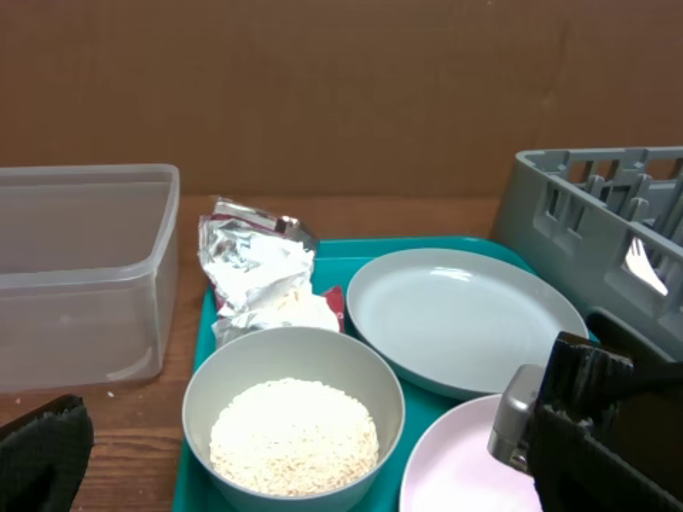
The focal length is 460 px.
<question>Relative to the hand, does the foil wrapper @ (258, 246) fall on the left or right?</question>
<answer>Left.</answer>
<question>Would the bowl @ (299, 353) remain out ahead of the end effector after it moves 40 centimeters forward? (Y/N)</question>
<answer>N.</answer>
<question>What's the horizontal offset of the bowl @ (299, 353) from the tool tip in this view?</question>
<answer>Left: 0.8 centimeters.</answer>
